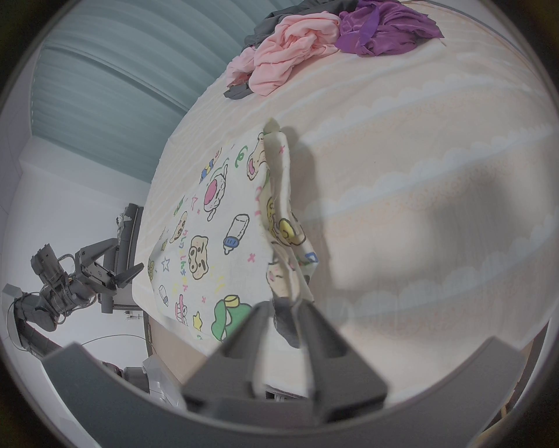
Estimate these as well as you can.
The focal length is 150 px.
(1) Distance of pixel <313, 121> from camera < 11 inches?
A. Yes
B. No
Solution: A
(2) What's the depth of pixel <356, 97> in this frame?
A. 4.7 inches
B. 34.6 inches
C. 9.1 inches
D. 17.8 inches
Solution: A
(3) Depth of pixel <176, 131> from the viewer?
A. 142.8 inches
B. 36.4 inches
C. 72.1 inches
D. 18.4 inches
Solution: B
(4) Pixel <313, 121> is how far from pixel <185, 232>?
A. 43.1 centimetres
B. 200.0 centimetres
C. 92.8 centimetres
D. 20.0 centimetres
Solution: D
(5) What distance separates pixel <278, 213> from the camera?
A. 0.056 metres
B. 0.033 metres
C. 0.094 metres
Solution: C
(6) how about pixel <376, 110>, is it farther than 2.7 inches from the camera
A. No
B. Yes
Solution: B
